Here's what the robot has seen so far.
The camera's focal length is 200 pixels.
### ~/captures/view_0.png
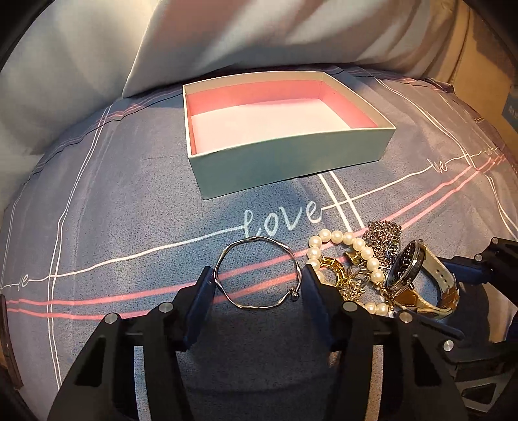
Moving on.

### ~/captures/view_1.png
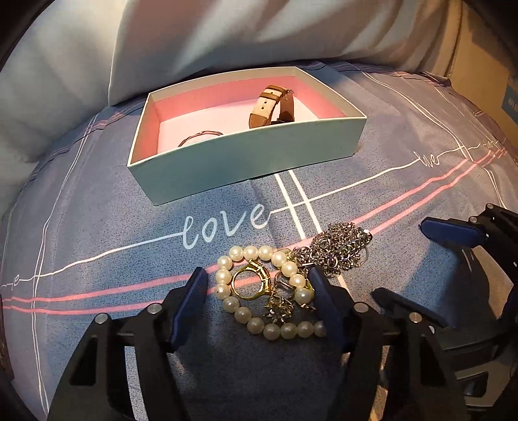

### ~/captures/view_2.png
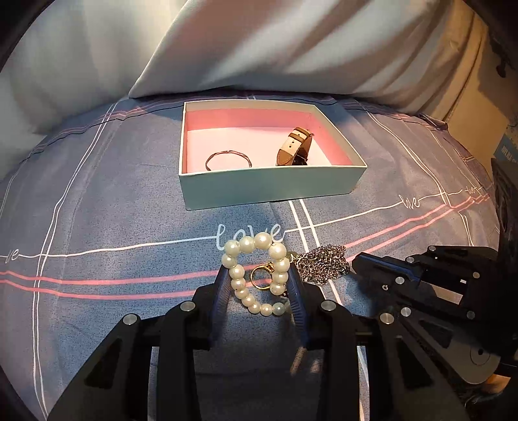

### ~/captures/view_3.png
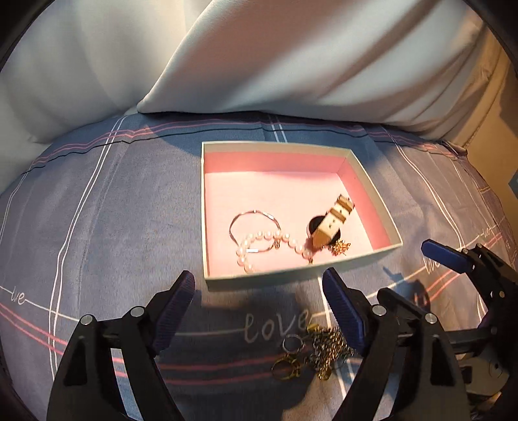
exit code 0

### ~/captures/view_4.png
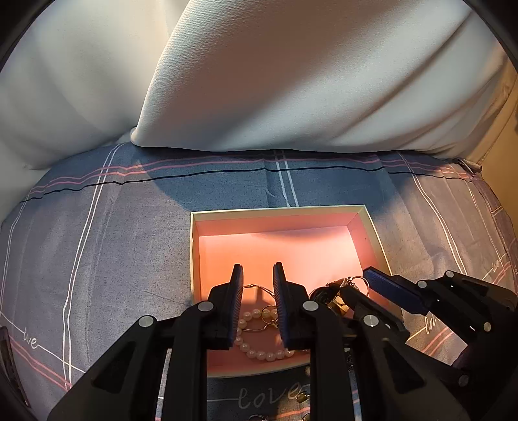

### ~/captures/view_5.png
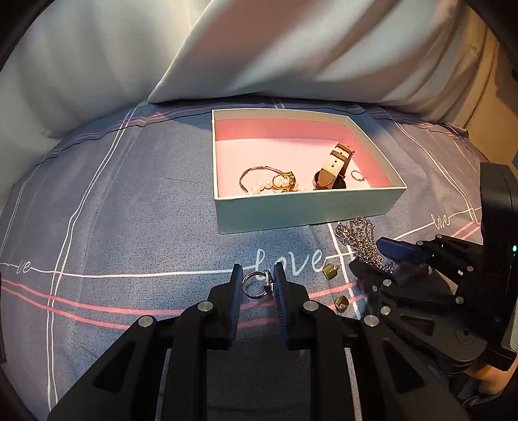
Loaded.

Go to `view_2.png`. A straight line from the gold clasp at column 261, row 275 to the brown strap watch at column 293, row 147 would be 13 cm long.
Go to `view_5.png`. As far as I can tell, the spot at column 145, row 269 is 15 cm from the camera.
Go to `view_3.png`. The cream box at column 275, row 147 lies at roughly 22 cm from the camera.
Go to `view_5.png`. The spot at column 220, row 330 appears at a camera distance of 7 cm.
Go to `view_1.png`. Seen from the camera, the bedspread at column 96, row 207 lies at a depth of 15 cm.
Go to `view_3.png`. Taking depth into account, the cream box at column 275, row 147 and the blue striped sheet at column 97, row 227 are 24 cm apart.
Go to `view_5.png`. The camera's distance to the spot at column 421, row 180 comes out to 23 cm.
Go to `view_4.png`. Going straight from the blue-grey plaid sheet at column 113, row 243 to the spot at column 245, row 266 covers 18 cm.
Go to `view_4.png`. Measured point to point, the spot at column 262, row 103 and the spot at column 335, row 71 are 7 cm apart.
